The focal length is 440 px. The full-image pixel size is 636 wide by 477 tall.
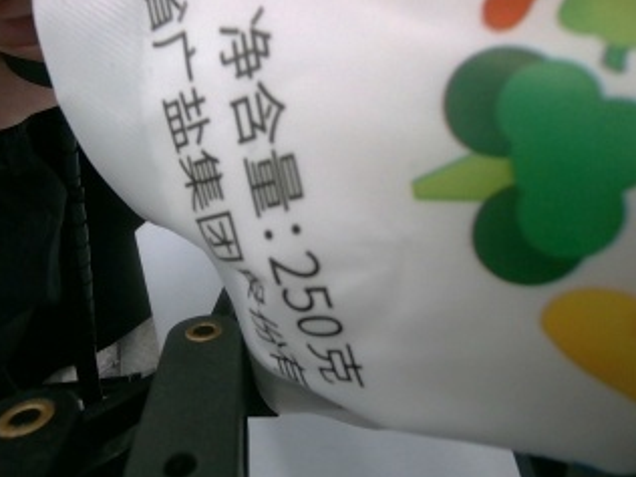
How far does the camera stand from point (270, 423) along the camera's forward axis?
0.638 ft

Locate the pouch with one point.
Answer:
(421, 198)

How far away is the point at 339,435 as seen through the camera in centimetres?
17.5

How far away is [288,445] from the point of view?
0.183 metres

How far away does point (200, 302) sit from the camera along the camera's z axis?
0.278 m

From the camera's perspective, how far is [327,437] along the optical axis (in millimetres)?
177

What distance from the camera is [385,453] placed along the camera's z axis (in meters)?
0.161

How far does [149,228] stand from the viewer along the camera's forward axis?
0.386 meters
